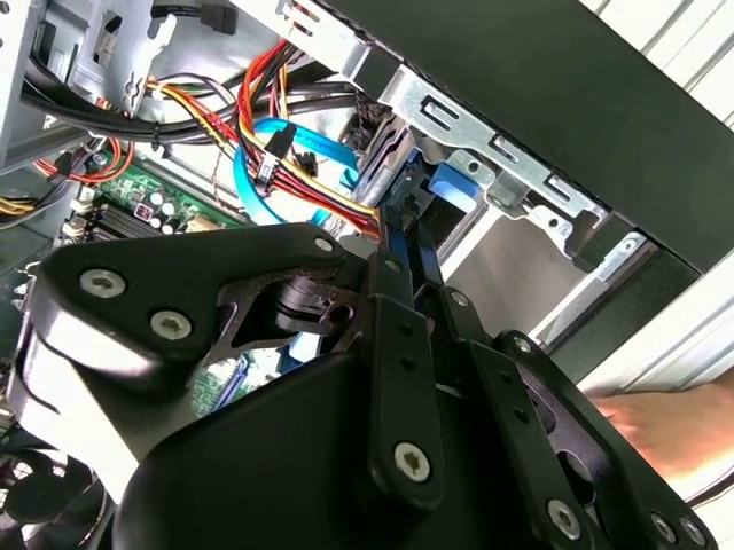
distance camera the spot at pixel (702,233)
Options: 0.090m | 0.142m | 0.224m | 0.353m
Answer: 0.142m
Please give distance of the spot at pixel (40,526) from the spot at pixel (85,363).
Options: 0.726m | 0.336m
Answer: 0.336m
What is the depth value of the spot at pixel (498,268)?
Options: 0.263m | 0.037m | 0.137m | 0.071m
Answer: 0.263m
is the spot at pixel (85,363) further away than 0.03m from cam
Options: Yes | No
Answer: Yes
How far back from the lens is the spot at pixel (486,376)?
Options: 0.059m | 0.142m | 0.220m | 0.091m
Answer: 0.091m
